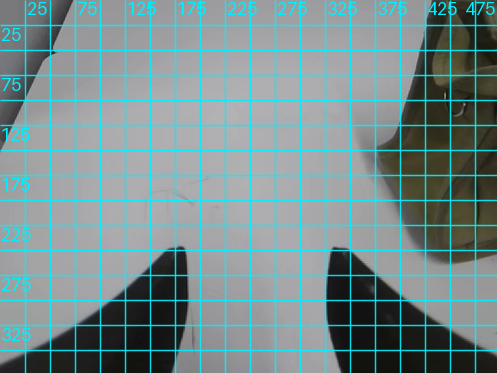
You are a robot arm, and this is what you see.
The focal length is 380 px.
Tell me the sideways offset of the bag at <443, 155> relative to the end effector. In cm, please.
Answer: Right 14.8 cm
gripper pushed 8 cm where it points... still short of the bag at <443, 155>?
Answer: Yes
